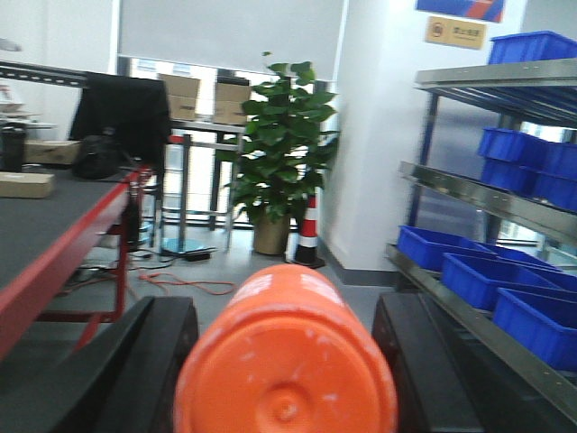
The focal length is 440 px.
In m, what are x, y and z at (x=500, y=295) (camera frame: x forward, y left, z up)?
(1.798, -0.883, -0.387)

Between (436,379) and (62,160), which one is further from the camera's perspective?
(62,160)

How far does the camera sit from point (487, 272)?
7.130 ft

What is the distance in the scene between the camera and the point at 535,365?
1.69 metres

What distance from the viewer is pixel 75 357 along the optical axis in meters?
0.08

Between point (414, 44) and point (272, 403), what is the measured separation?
3144mm

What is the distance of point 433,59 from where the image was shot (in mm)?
2911

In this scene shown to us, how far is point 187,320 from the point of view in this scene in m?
0.10

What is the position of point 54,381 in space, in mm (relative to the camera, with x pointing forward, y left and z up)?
(76, 38, -31)

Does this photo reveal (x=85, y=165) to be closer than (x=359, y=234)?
Yes

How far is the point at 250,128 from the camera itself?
3524mm

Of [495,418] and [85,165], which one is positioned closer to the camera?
[495,418]

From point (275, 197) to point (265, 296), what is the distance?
11.764 feet

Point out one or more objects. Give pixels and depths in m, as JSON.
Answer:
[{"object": "cylindrical capacitor", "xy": [286, 362], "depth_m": 0.087}]

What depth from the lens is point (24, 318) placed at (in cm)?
76.8

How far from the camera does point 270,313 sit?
0.294 ft

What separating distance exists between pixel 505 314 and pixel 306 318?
1982 mm

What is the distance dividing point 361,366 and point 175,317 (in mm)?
43
